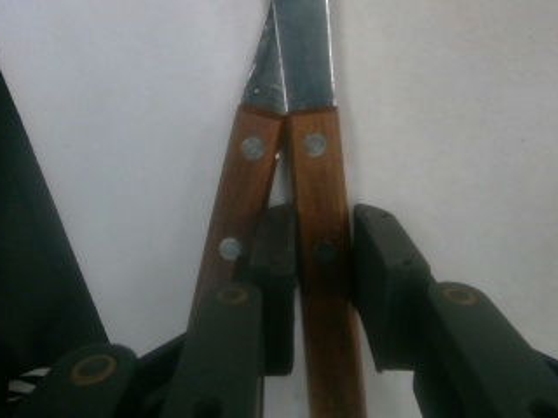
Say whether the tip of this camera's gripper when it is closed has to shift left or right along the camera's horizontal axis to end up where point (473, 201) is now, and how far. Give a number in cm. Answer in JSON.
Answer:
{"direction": "right", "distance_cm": 4.4}

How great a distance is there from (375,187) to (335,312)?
40 mm

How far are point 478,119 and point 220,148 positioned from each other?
0.243 ft

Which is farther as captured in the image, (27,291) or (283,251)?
(27,291)

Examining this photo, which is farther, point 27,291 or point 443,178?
point 27,291

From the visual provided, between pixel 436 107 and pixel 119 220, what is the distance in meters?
0.096

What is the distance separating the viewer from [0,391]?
0.194 meters

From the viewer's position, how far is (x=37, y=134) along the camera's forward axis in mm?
107

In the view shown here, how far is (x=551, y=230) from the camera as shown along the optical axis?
109mm

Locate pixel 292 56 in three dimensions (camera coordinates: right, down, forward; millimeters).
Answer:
(3, -34, 85)

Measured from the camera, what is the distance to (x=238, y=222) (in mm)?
87

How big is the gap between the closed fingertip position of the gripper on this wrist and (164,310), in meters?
0.052

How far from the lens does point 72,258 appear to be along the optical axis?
0.365 feet

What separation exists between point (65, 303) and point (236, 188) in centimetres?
12.8

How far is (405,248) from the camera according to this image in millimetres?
72

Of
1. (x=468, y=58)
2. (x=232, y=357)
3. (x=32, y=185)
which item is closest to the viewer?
(x=232, y=357)

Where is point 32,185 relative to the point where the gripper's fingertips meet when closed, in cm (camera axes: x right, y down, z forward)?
(-11.4, -1.6, 4.7)

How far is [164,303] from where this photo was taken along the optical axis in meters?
0.112

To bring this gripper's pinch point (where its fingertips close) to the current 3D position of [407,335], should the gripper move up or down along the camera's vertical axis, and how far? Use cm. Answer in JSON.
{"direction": "down", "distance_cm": 1.7}

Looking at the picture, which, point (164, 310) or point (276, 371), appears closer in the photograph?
point (276, 371)

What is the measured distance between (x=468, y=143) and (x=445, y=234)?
0.027m

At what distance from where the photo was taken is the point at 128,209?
0.109 m

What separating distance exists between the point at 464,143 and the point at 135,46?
0.096 metres

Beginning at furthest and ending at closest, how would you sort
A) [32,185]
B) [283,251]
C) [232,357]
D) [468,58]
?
1. [32,185]
2. [468,58]
3. [283,251]
4. [232,357]

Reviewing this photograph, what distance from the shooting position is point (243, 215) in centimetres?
8.7

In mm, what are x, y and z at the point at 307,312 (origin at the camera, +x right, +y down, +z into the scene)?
(7, 24, 86)

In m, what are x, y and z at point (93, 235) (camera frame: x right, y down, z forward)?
(-0.053, 0.008, 0.110)
